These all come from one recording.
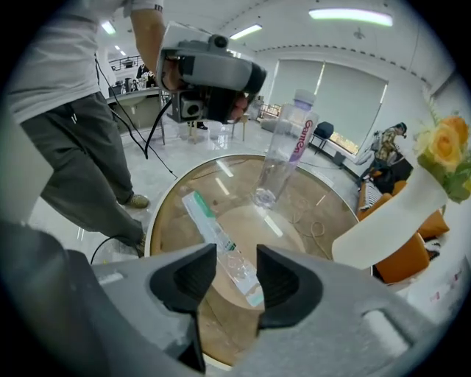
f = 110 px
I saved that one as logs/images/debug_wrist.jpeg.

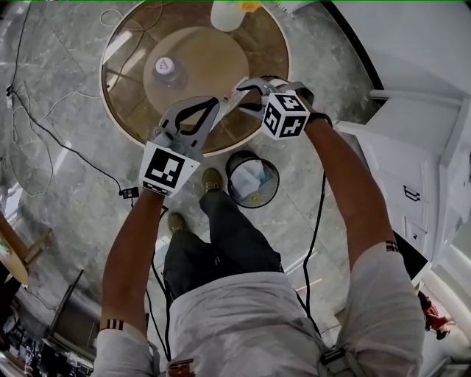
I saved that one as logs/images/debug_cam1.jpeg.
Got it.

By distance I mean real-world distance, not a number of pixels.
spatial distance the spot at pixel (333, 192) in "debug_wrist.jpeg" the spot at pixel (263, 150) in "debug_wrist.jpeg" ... 4.9ft
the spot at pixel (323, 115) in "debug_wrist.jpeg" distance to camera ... 7.5ft
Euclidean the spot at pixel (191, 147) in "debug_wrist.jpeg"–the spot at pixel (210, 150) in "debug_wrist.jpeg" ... 0.9ft
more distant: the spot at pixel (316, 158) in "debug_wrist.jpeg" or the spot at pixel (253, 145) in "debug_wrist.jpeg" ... the spot at pixel (316, 158) in "debug_wrist.jpeg"
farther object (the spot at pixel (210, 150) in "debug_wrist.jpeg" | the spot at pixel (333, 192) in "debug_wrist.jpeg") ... the spot at pixel (210, 150) in "debug_wrist.jpeg"
